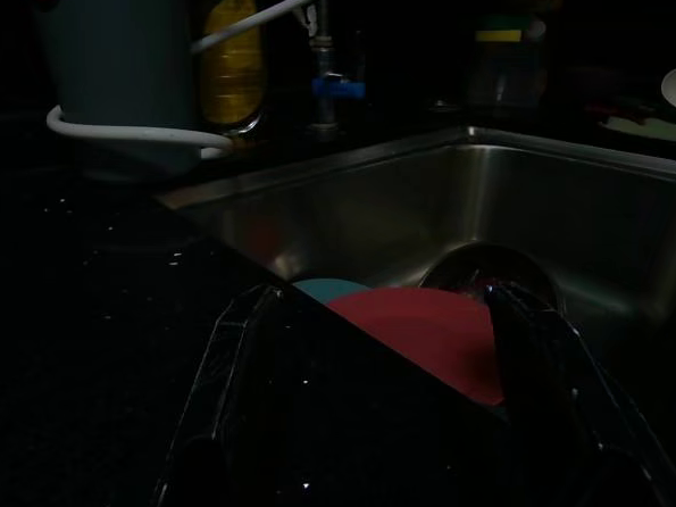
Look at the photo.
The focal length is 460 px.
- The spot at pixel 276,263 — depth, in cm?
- 49.9 cm
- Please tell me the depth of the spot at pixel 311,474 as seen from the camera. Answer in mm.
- 136 mm
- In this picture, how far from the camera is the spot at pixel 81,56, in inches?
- 13.7 in
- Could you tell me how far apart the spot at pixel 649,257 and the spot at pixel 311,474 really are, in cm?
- 56.6 cm
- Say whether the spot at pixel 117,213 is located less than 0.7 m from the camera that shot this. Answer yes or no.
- yes
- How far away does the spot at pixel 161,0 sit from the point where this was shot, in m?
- 0.357 m
